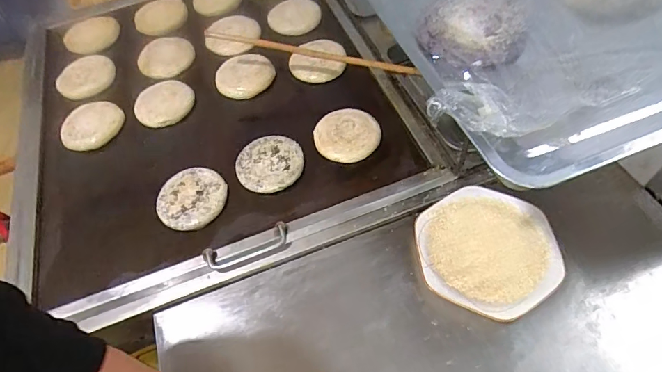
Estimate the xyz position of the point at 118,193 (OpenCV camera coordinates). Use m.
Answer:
(-0.425, 0.015, 0.853)

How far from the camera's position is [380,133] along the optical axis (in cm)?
84.0

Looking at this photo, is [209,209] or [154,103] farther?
[154,103]

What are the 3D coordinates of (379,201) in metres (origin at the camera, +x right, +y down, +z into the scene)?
(0.084, 0.027, 0.731)

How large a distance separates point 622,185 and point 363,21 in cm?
77.6

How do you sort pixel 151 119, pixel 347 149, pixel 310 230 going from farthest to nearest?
pixel 151 119 > pixel 347 149 > pixel 310 230

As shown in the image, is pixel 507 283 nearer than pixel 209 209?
Yes

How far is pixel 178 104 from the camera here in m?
0.943

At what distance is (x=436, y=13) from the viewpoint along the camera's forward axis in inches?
20.73

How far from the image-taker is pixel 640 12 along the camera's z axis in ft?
1.582

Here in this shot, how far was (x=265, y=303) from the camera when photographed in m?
0.664

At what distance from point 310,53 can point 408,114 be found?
0.281 m

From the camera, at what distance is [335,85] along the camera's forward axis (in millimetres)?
972

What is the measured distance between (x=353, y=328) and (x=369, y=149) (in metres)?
0.338

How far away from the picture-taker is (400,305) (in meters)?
0.638

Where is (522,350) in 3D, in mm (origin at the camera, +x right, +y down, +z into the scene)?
(264, 228, 587)

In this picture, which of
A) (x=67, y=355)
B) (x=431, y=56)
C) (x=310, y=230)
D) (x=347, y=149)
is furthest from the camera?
(x=347, y=149)

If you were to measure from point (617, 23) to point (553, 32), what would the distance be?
0.065 metres

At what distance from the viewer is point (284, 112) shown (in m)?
0.981

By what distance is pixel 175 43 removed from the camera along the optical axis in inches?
40.08

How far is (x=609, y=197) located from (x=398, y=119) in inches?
15.32

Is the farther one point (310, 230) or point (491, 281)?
point (310, 230)

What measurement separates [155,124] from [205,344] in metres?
0.500
